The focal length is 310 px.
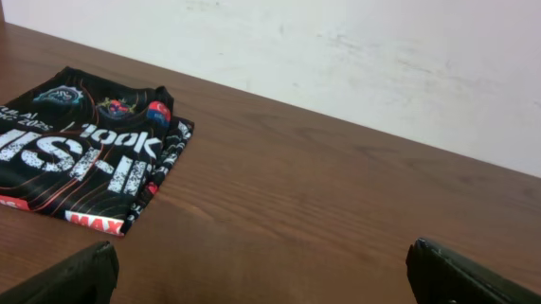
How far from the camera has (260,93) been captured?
24.26 inches

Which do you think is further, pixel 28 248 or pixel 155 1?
pixel 155 1

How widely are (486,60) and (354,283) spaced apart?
47.7 cm

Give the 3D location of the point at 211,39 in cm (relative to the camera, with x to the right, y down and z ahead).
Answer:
(-11.1, -21.1, 57.0)

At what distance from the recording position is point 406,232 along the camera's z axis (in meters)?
0.390

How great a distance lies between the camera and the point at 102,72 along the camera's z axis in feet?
1.714

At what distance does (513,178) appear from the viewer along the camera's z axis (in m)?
0.615

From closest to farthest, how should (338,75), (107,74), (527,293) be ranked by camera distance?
(527,293)
(107,74)
(338,75)

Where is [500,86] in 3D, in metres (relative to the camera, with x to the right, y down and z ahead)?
(0.419, -0.119, 0.562)

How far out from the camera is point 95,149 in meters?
0.313

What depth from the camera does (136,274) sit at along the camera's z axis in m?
0.251

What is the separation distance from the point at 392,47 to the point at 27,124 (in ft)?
1.796

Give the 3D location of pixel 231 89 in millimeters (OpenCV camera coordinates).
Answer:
(-77, -124, 607)

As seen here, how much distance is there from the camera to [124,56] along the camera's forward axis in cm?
60.3

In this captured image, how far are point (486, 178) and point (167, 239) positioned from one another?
584mm

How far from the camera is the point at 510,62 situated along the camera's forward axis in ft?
1.769

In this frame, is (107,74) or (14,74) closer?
(14,74)

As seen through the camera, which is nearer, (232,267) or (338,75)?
(232,267)

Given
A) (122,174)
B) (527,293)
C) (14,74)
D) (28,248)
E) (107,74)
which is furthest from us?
(107,74)

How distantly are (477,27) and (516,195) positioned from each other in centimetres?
30.5

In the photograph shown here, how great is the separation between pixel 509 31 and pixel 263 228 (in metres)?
0.528

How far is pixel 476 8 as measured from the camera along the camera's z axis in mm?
502

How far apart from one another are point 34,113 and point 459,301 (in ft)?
1.352
